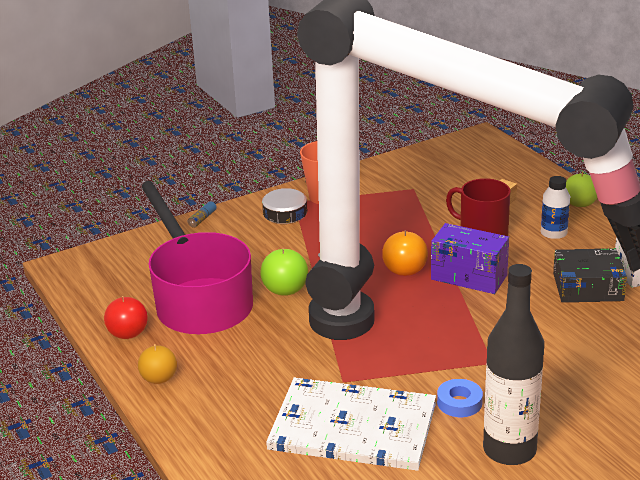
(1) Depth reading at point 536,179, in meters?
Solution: 2.37 m.
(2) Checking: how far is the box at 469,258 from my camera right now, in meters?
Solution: 2.02 m.
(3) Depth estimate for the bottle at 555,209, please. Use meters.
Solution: 2.15 m.
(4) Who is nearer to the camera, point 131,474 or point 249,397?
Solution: Point 249,397.
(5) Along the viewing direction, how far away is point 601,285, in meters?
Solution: 1.99 m.
